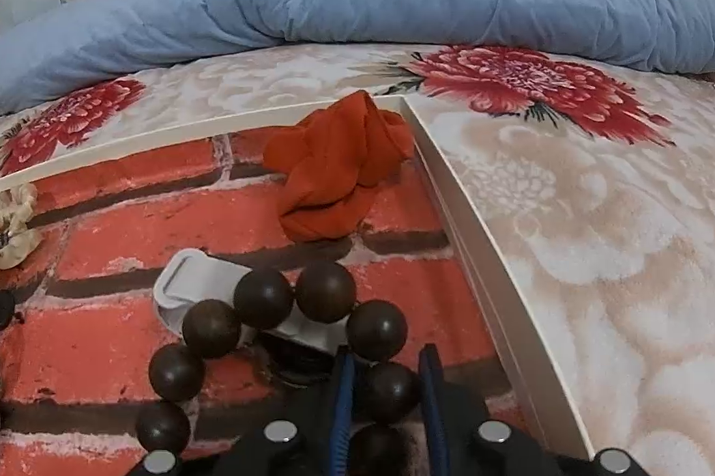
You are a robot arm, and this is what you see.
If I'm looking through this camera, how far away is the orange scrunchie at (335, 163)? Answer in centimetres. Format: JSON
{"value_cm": 16.3}

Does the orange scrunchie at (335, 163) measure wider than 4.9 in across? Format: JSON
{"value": false}

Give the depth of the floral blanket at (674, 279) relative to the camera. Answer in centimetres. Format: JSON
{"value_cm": 15.8}

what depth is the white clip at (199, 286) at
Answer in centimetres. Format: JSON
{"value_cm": 13.2}

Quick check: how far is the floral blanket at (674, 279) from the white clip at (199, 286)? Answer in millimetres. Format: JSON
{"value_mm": 208}

